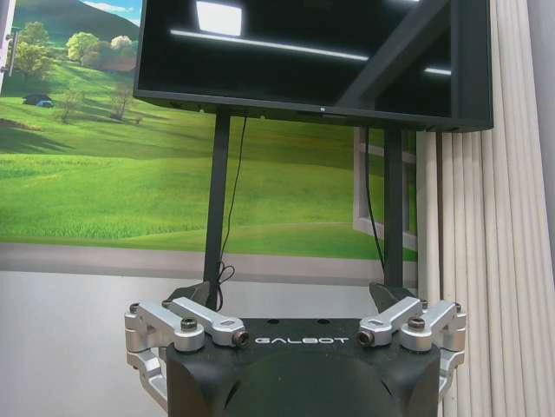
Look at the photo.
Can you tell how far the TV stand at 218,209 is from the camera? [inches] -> around 37.0 inches
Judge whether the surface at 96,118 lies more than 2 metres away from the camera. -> no
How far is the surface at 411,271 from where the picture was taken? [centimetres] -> around 109.5 centimetres
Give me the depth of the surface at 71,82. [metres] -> around 1.113 metres
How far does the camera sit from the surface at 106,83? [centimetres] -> around 111.9 centimetres
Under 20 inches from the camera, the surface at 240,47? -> no
